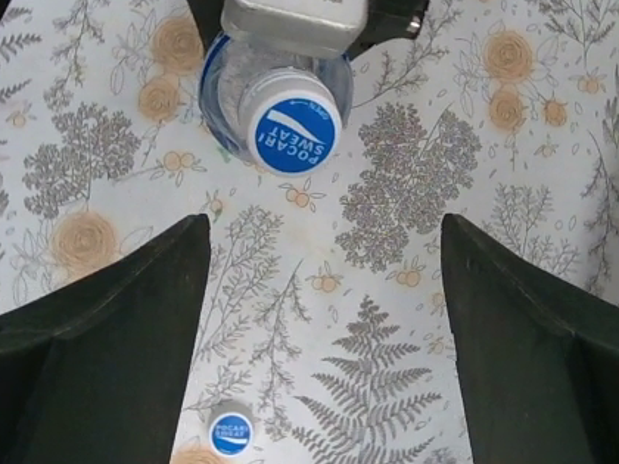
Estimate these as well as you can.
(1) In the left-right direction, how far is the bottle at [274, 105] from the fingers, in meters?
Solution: It comes to 0.015 m to the left.
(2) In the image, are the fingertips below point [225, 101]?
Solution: Yes.
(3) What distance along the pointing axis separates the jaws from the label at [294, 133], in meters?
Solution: Around 0.036 m to go.
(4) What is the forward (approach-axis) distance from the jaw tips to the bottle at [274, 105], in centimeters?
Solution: Looks like 3.9 cm.
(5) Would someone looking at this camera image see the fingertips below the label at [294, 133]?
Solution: Yes.
